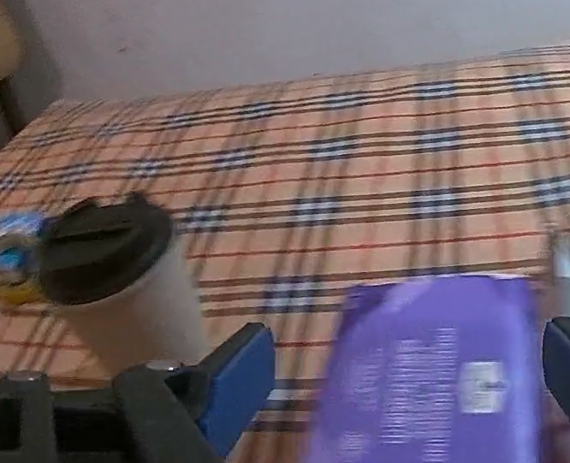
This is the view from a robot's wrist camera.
(1) Let me know whether the purple soft plastic-wrapped pack near 431,402 is farther from the camera than 7 inches. (yes/no)
Solution: yes
(2) Give me the direct distance from the spot at 347,52 to the purple soft plastic-wrapped pack near 431,402. Round it.
Solution: around 38 inches
(3) Q: distance between the spot at 39,17 and the spot at 170,9? Round it.
Solution: around 13 inches
(4) Depth reading at the spot at 392,370? Round it.
Solution: around 10 inches
(5) From where this photo was taken, how far away is the spot at 473,129? Round it.
Solution: around 21 inches
(6) How much farther than the spot at 417,141 is the spot at 347,52 from the camera? Round it.
Solution: around 23 inches
(7) Which one is less deep in the scene, the spot at 147,240 or the spot at 39,17?
Solution: the spot at 147,240
(8) distance camera the spot at 170,9
Round it.
Solution: around 46 inches
